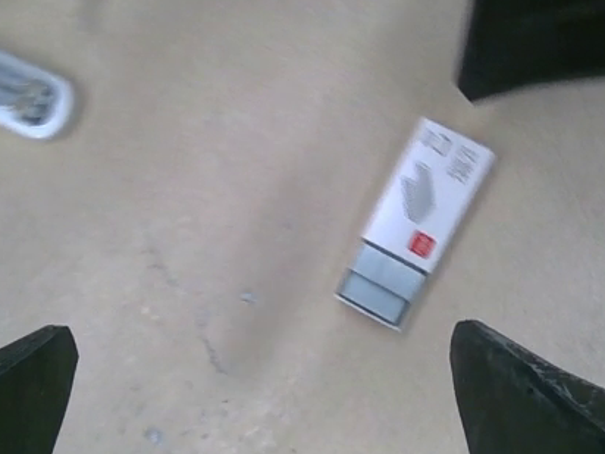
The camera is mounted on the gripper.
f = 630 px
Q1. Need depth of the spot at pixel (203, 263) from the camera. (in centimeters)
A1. Depth: 27.0 centimeters.

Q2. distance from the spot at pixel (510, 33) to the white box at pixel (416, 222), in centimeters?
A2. Roughly 8.2 centimeters in a straight line.

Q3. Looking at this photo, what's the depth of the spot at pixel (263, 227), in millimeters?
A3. I'd estimate 270 millimeters.

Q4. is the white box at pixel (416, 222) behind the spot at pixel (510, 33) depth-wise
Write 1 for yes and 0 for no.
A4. 1

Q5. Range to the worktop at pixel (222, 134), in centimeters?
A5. 27.5 centimeters.

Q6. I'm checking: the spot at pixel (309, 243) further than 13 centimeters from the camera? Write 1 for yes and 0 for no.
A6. 1

